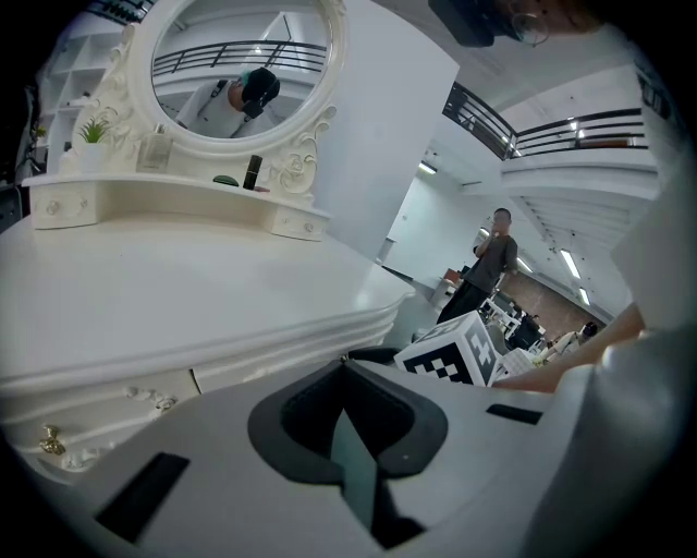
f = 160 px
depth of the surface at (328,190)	70 cm
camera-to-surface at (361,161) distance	66 cm
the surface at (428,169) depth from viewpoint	250 cm
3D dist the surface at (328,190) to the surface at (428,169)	290 cm
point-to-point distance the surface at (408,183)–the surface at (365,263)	56 cm
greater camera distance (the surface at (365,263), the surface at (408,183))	The surface at (408,183)
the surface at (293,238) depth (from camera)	42 cm
